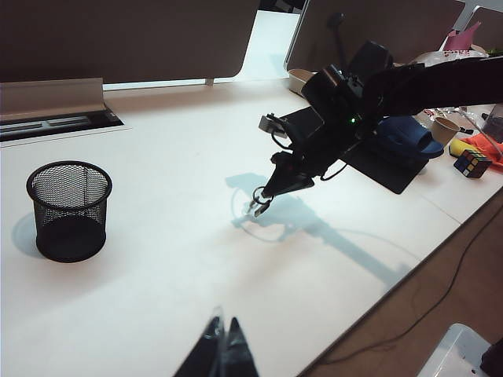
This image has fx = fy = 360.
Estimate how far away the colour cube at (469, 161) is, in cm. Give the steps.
Actual size ≈ 7.5 cm
Edges: (461, 155), (483, 172)
Size in pixels = √((483 − 461)² + (172 − 155)²) = 28 px
Depth = focal length × actual size ÷ size in pixels = 360 × 7.5 ÷ 28 = 96.4 cm
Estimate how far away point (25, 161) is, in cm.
57.1
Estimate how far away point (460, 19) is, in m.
1.84
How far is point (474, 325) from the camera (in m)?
1.38
